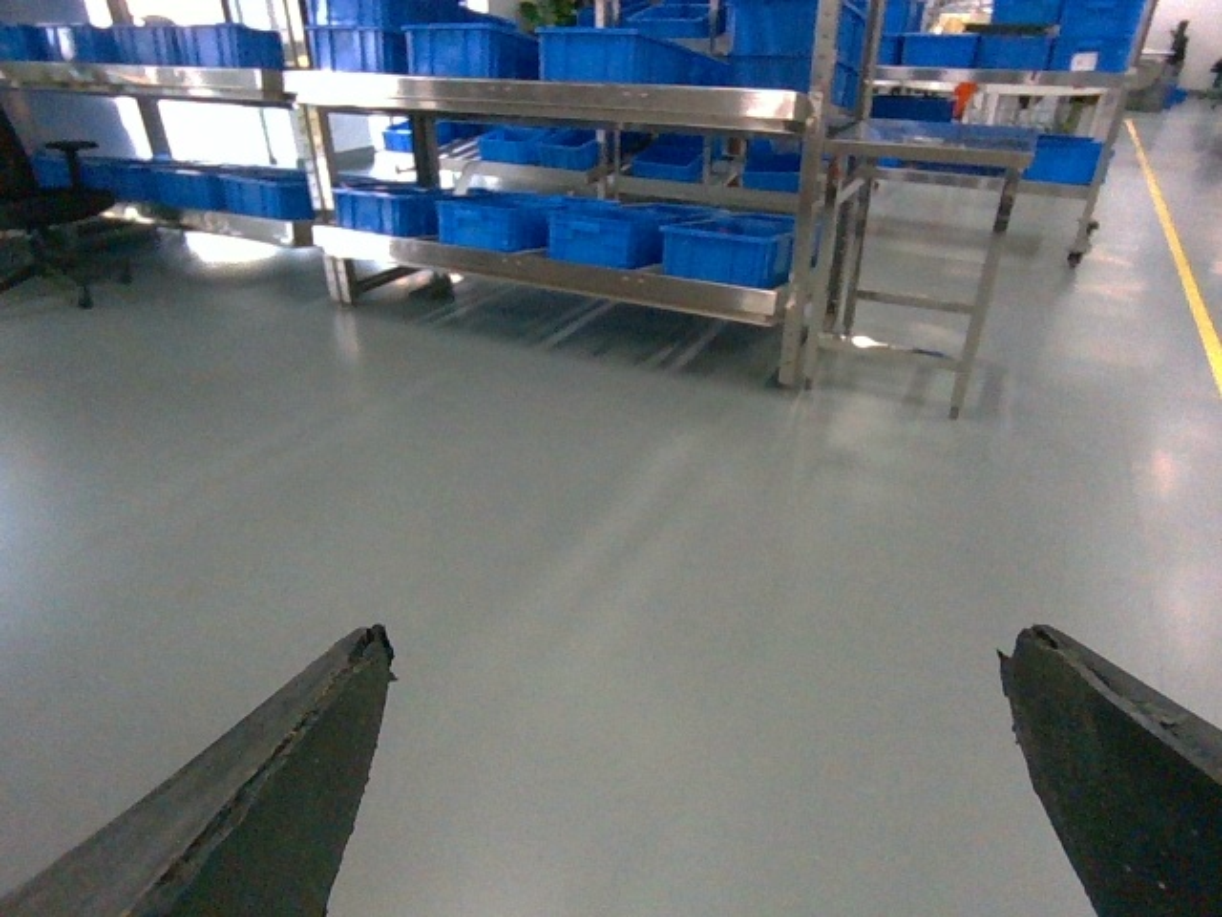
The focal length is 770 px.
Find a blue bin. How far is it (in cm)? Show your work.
Position in the image: (728, 249)
Edges: (663, 252), (791, 252)
Size in pixels = 791 - 663 = 128 px
Real size ≈ 39.8 cm
Depth = focal length × real size / size in pixels = 770 × 39.8 / 128 = 239.4 cm
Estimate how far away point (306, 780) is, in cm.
7.7
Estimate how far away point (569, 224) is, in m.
2.532
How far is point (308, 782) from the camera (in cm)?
7.8
